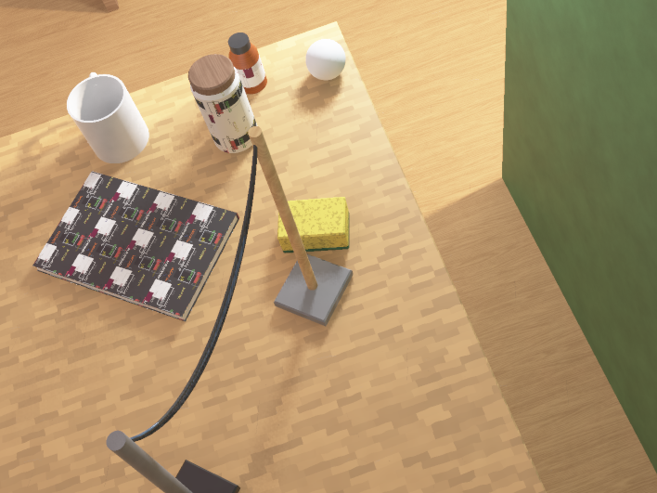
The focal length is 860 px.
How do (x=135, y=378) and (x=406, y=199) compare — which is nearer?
(x=135, y=378)

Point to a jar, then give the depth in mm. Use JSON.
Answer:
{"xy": [222, 102], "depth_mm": 1122}

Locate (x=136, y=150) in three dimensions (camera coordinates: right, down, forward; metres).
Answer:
(-0.278, -0.139, 1.243)

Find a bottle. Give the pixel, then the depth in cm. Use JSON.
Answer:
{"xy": [247, 63], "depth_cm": 121.8}

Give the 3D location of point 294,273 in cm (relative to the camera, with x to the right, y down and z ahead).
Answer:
(-4.3, 3.4, 109.2)

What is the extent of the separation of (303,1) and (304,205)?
49.05 inches

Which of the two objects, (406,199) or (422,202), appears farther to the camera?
(422,202)

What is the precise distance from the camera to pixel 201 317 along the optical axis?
3.602 ft

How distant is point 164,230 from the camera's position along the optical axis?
3.792 feet

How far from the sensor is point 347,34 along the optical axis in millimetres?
2130

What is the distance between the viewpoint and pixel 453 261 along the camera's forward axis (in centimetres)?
177.0

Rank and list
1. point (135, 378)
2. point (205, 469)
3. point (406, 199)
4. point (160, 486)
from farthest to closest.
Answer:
point (406, 199) → point (135, 378) → point (205, 469) → point (160, 486)

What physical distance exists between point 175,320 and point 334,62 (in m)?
0.428

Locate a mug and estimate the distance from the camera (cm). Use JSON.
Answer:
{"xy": [114, 129], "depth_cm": 118.8}

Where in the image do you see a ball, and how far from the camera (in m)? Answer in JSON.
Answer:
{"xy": [326, 59], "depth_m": 1.216}

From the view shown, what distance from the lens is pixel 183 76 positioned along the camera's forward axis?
131.3cm

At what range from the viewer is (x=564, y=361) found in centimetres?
162.7

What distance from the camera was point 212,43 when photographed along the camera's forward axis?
2.190 metres

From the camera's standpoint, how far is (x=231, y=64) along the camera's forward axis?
1.115 m

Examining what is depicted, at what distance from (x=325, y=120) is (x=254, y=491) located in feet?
1.735

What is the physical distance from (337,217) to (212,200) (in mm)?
199
